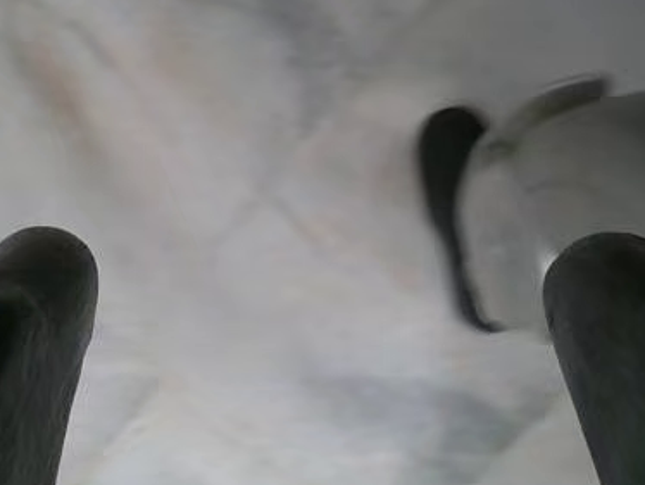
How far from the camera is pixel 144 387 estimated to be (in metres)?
0.63

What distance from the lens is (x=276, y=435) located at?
2.068 feet

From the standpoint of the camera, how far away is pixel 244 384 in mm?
625

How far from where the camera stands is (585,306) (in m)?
0.09

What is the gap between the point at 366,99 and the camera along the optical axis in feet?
1.93

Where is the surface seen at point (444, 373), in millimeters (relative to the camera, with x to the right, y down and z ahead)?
(105, 114, 621)

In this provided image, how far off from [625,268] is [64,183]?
1.894 ft

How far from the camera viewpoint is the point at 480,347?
61.8cm

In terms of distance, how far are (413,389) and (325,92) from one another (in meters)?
0.27

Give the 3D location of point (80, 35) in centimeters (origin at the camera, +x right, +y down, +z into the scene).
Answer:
(-20.7, -17.7, 58.5)

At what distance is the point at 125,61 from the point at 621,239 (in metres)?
0.55

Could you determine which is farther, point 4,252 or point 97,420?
point 97,420

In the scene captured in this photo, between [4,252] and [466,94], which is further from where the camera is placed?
[466,94]

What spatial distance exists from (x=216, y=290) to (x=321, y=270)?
9.4 cm

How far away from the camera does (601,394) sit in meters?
0.09

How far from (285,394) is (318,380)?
32 mm

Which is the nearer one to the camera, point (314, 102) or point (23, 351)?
point (23, 351)

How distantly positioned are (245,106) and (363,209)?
0.13 m

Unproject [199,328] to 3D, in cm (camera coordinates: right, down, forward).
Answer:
(-10.9, 7.6, 61.8)

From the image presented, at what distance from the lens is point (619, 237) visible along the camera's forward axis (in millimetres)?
100

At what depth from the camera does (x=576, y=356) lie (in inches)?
3.80
